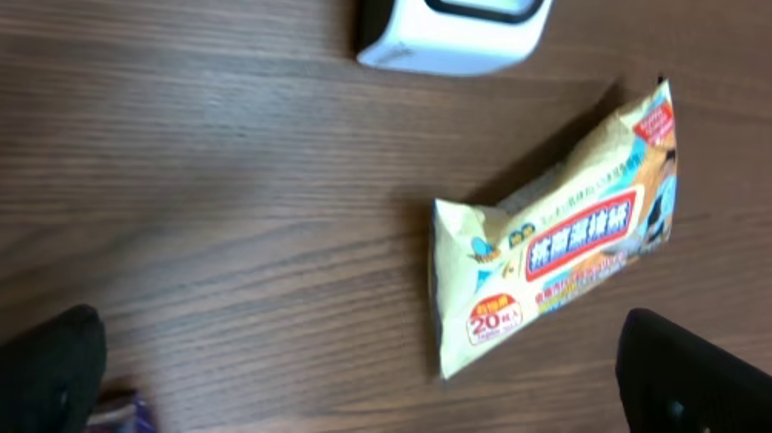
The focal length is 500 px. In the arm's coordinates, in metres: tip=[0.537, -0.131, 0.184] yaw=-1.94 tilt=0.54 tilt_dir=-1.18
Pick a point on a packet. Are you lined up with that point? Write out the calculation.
Packet: pixel (617, 223)
Spot straight below the gripper: (211, 187)
Offset right in the picture ≈ 0.259 m
Offset up in the picture ≈ -0.032 m
Picture right, in the arm's axes = (cos(yaw), sin(yaw)) = (cos(-1.94), sin(-1.94)) = (-0.361, -0.933)
Picture up, in the arm's axes = (-sin(yaw), cos(yaw)) = (0.933, -0.361)
Move = offset right × picture right + offset up × picture up = 0.259 × (-0.361, -0.933) + (-0.032) × (0.933, -0.361) = (-0.123, -0.230) m
Target = tip + move = (0.537, -0.131) + (-0.123, -0.230) = (0.414, -0.361) m
Length of the move = √((-0.123)² + (-0.230)²) = 0.261 m
Lined up (within 0.02 m)? 0.261 ≥ 0.02, so no
